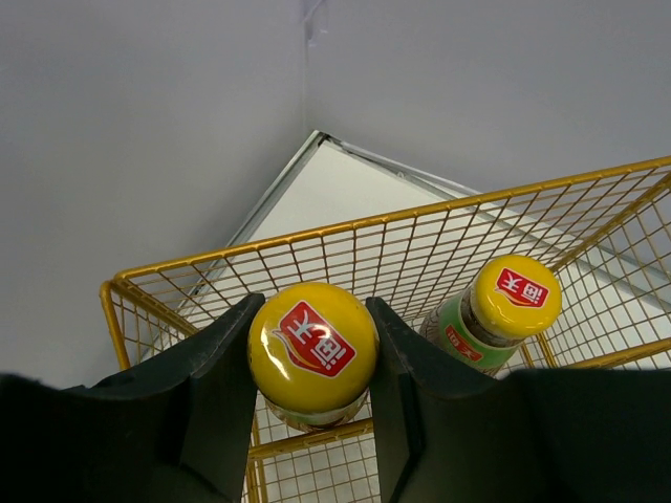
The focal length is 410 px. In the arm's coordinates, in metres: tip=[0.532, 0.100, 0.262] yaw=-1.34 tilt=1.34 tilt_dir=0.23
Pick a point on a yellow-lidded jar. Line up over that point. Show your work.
Yellow-lidded jar: pixel (311, 351)
Going straight down, the gripper lands at: (326, 394)
Offset right in the image ≈ 0.002 m
Offset up in the image ≈ -0.028 m (measured in the arm's xy plane; from this camera angle, the point appears above the landing spot)
Image right, in the arm's axes = (cos(yaw), sin(yaw)) = (cos(-1.34), sin(-1.34)) = (0.229, -0.973)
Image up, in the arm's axes = (-sin(yaw), cos(yaw)) = (0.973, 0.229)
Move = offset right · image right + offset up · image up = 0.002 · (0.229, -0.973) + (-0.028) · (0.973, 0.229) = (-0.027, -0.008) m
Goal = tip + move = (0.532, 0.100) + (-0.027, -0.008) = (0.505, 0.092) m
Distance to move = √((-0.027)² + (-0.008)²) = 0.028 m
Already lined up (within 0.02 m)? 0.028 ≥ 0.02, so no
